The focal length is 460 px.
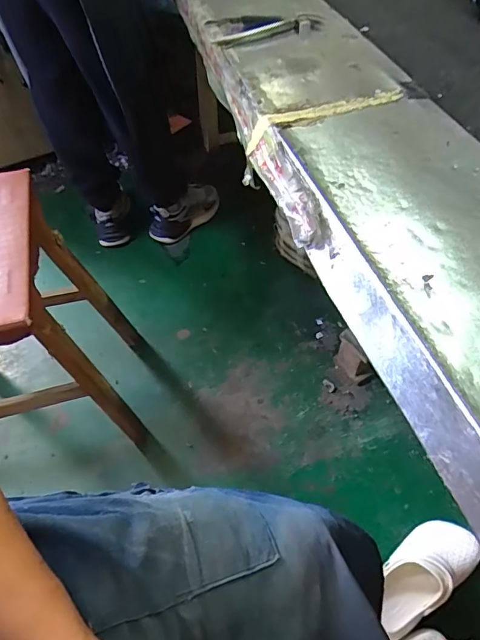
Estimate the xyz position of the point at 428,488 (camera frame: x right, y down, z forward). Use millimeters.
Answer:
(409, 366, 1002)

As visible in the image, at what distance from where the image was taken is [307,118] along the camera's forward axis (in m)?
0.61

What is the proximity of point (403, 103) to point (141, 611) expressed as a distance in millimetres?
660

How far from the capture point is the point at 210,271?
1385mm

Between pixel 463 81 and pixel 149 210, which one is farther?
pixel 149 210

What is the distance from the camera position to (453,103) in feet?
2.26

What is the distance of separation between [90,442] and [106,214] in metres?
0.68

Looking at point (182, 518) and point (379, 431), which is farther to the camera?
point (379, 431)

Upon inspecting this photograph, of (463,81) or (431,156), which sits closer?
(431,156)

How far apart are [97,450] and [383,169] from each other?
0.88 metres

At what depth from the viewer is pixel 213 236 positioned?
1.47 m

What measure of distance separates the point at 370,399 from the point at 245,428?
1.037 feet

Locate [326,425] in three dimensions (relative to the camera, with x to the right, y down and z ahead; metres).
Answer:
(0.207, 0.251, 1.100)

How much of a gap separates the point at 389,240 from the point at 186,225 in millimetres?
1050

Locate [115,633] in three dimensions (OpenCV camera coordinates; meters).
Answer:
(-0.104, 0.262, 0.387)

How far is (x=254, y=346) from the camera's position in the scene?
123.2cm

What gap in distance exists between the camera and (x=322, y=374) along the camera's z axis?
3.845ft

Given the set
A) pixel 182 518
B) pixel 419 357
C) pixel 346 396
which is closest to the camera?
pixel 419 357

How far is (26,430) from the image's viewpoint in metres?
1.06

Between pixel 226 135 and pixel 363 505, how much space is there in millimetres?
1274

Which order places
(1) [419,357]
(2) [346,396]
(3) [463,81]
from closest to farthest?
(1) [419,357] → (3) [463,81] → (2) [346,396]

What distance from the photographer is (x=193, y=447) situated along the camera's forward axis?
1.07m

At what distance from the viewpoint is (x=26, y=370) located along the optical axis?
1199mm
